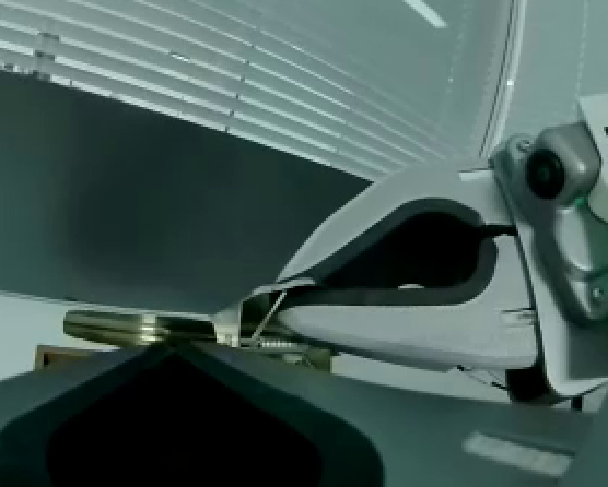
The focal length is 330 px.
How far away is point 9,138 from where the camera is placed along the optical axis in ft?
0.680

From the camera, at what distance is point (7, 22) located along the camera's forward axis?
0.596 feet

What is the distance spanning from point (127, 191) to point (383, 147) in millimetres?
428

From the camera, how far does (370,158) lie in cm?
55.9

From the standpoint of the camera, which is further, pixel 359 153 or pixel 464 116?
pixel 464 116

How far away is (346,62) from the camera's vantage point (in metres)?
0.451

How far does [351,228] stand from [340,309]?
1.47 inches

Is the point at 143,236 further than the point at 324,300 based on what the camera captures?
Yes

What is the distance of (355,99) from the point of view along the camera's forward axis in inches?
19.24

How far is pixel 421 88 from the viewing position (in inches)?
22.56

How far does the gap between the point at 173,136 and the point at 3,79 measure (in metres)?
0.178

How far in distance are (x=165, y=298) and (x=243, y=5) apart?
377mm

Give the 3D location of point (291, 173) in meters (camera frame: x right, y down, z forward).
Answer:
(-0.013, -0.086, 0.414)

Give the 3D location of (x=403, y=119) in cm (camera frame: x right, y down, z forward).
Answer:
(18.0, -20.6, 57.3)

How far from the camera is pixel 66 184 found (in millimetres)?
260

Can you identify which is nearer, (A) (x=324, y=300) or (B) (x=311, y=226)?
(A) (x=324, y=300)

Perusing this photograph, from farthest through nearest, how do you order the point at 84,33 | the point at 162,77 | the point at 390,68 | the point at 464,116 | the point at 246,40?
the point at 464,116, the point at 390,68, the point at 246,40, the point at 162,77, the point at 84,33

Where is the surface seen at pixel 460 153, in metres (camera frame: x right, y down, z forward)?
(0.346, -0.180, 0.728)

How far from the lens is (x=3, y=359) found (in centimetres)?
22.3

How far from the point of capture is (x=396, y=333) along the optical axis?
0.133 metres

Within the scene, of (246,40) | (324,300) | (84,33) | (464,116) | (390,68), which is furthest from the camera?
(464,116)

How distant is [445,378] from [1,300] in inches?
27.44

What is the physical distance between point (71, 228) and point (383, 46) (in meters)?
0.515
